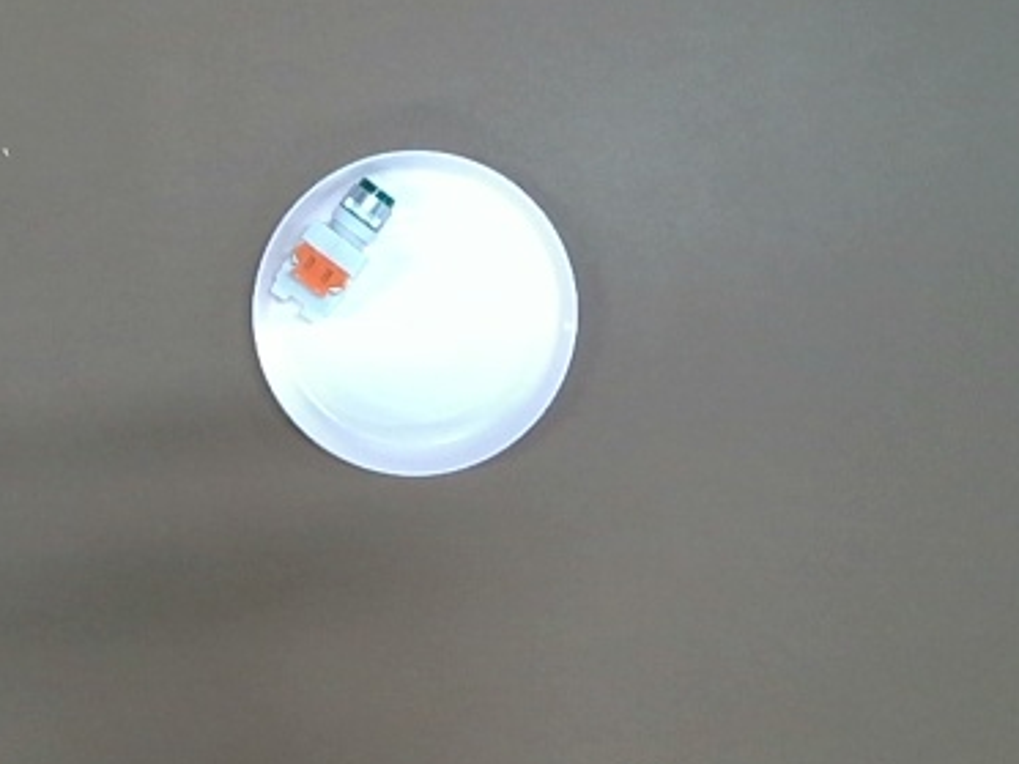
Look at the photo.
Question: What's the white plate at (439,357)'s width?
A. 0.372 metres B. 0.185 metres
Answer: B

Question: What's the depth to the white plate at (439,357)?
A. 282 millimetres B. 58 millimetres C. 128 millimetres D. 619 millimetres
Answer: D

